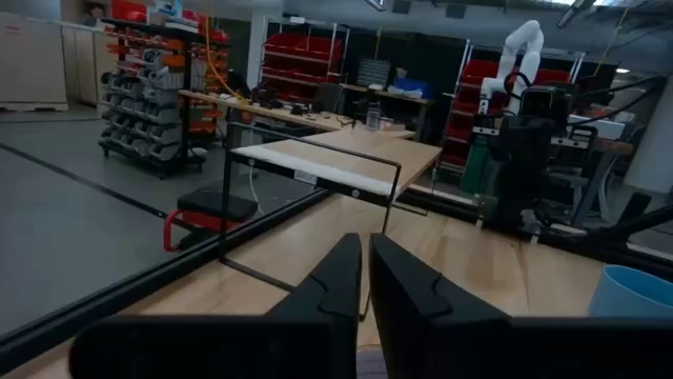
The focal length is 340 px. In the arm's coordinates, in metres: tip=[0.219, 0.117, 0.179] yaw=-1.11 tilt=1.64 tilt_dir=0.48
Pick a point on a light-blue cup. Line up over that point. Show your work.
Light-blue cup: at (632, 295)
Spot straight below the gripper: below the picture
Error right in the picture ≈ 0.282 m
Error up in the picture ≈ 0.179 m
Picture right, in the arm's axes = (cos(yaw), sin(yaw)) = (cos(-1.11), sin(-1.11)) = (0.445, -0.896)
Picture up, in the arm's axes = (-sin(yaw), cos(yaw)) = (0.896, 0.445)
Move = error right × picture right + error up × picture up = 0.282 × (0.445, -0.896) + 0.179 × (0.896, 0.445) = (0.286, -0.173) m
New position = tip + move = (0.219, 0.117) + (0.286, -0.173) = (0.505, -0.056) m
Length of the move = √(0.286² + (-0.173)²) = 0.334 m
Lined up already (within 0.02 m)? 0.334 ≥ 0.02, so no
